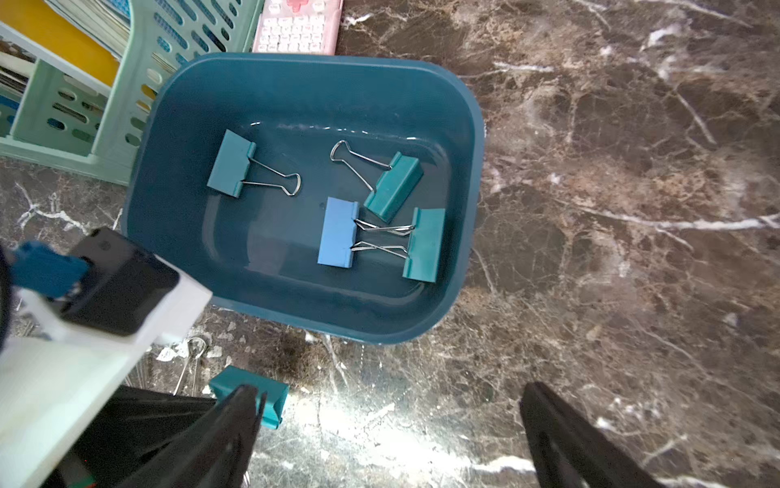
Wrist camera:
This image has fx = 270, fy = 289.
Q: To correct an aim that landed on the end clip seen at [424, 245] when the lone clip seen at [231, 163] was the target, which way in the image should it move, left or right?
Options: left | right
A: left
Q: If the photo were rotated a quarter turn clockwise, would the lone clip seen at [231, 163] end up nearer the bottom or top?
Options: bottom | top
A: top
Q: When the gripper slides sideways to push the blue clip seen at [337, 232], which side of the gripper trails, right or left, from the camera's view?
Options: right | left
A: right
